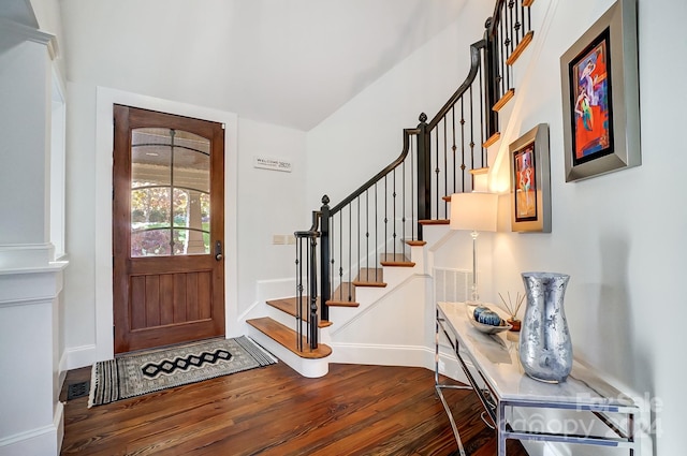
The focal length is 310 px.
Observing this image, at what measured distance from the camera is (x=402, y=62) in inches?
154

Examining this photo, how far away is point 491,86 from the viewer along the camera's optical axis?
8.58ft

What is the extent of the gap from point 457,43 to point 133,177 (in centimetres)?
390

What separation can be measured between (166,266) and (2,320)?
1.64 metres

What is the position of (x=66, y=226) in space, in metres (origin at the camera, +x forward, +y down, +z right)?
(2.74, -0.01, -2.42)

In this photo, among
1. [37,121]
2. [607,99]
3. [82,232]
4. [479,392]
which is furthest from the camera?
[82,232]

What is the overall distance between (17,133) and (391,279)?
2641 millimetres

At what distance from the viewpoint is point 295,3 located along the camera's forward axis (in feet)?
9.13

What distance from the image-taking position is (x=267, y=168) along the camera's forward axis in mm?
3838

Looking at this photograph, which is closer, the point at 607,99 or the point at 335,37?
the point at 607,99

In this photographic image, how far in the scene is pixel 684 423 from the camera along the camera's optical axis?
2.78 ft

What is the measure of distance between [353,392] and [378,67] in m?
3.49

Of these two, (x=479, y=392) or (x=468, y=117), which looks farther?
(x=468, y=117)

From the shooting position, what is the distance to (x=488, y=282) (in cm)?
235

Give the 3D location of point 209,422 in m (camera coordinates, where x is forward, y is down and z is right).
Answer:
(2.02, 1.24, -0.86)

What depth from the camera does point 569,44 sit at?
1.39 meters

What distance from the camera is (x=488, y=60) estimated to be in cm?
258

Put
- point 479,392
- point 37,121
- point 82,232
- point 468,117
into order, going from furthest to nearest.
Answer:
point 468,117 > point 82,232 > point 37,121 > point 479,392

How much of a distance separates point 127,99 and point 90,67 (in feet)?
1.15

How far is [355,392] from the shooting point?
2.37 m

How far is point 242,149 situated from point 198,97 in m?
0.68

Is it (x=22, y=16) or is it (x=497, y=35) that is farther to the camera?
(x=497, y=35)

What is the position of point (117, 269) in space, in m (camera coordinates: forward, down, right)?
(2.98, 0.40, -2.14)
